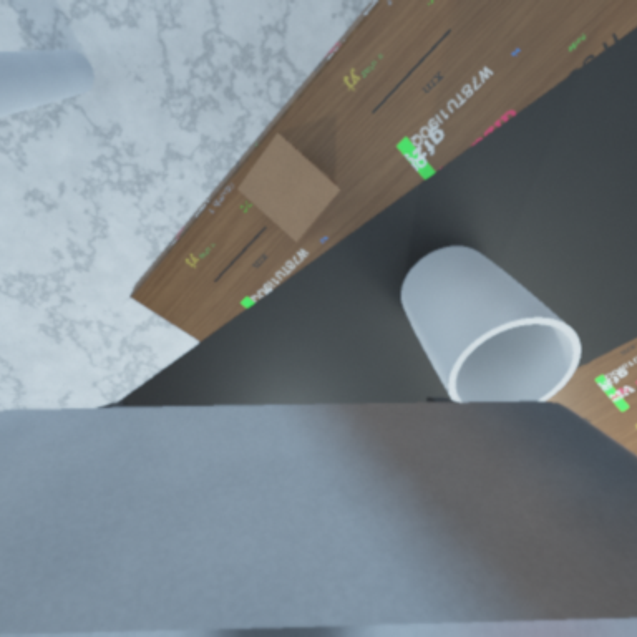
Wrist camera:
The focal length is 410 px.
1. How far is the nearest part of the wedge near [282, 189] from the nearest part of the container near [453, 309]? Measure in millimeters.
105
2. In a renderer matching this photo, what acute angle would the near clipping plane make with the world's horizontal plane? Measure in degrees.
35
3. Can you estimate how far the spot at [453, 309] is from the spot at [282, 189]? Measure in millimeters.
154
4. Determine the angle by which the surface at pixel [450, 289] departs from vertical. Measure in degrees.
1
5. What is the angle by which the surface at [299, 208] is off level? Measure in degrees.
22
